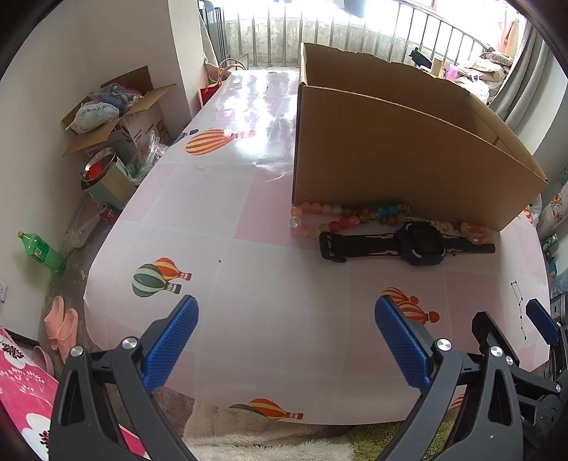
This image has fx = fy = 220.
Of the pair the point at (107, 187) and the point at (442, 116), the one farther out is the point at (107, 187).
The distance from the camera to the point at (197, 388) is 11.5cm.
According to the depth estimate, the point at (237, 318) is 14.3cm from the camera.
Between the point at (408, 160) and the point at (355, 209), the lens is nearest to the point at (408, 160).
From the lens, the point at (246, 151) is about 23.5cm away.
